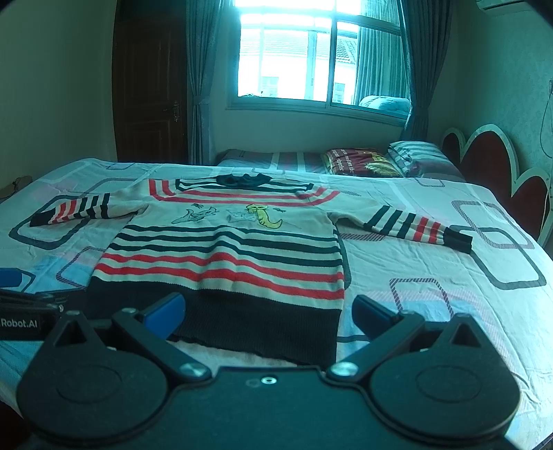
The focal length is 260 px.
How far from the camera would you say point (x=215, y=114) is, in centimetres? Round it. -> It's about 200 cm away.
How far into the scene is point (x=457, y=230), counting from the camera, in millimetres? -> Looks like 528 mm.
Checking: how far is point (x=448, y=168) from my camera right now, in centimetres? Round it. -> Depth: 140 cm.
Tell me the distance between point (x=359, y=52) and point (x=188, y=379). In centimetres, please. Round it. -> 270 cm
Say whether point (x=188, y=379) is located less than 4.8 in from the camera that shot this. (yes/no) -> yes
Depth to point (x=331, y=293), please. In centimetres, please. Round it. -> The depth is 35 cm.
